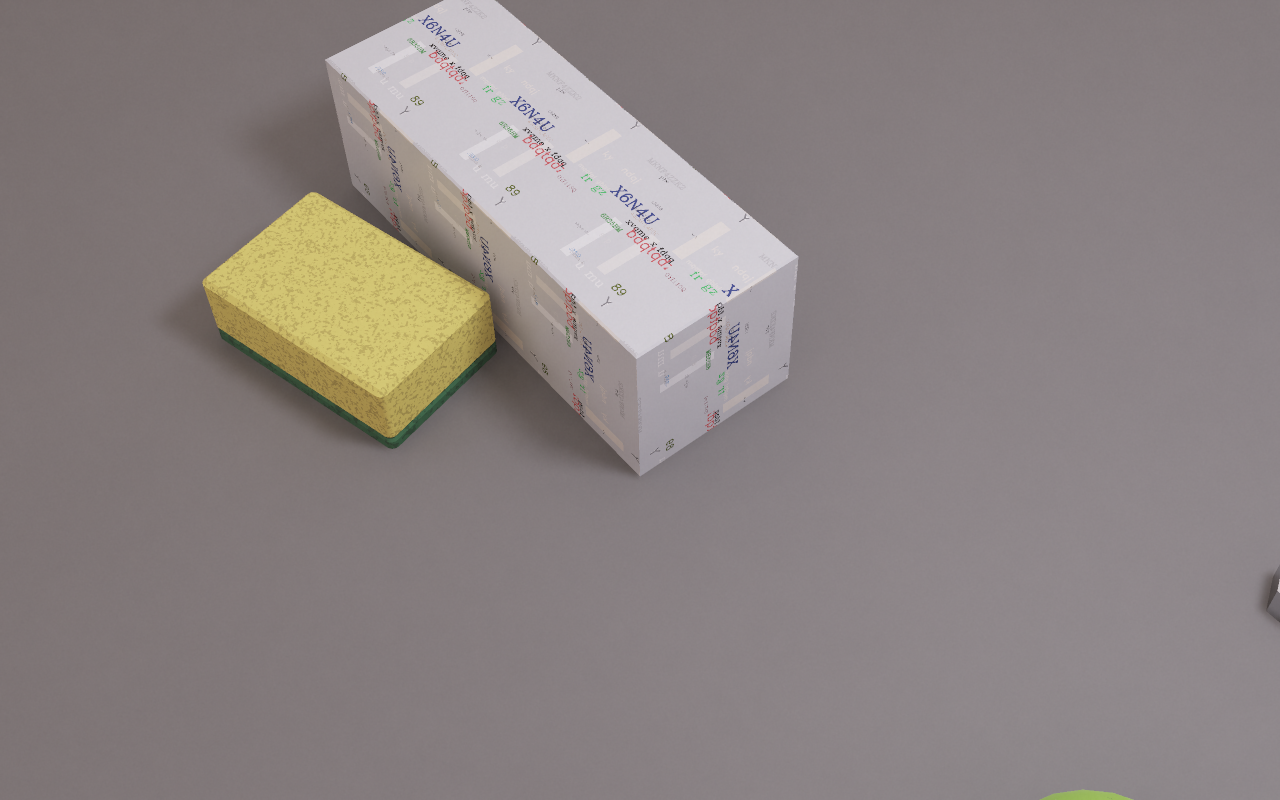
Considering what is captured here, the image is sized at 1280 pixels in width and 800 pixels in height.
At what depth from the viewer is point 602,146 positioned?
60.7 cm

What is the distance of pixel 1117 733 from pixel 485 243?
28.0 centimetres

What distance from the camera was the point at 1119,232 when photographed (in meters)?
0.671

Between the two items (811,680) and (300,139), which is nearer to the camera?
(811,680)

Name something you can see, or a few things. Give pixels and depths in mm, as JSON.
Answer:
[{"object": "box", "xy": [568, 225], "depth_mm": 583}]

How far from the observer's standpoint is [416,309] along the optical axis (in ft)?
1.991

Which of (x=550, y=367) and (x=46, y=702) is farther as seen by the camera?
(x=550, y=367)

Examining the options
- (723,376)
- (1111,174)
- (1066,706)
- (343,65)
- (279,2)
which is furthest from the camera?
(279,2)

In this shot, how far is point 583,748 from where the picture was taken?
21.06 inches

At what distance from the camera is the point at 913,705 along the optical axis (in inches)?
21.34

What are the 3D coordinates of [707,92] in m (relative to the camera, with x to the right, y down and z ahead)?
(0.030, -0.137, 0.728)

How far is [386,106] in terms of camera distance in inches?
24.52

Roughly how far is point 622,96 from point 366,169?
0.126 m

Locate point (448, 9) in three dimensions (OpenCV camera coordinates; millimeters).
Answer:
(-77, -158, 657)

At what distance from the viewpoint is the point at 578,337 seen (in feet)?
1.895

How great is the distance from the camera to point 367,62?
0.638 m

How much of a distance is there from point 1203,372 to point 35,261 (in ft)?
1.544

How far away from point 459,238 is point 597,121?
0.069 m
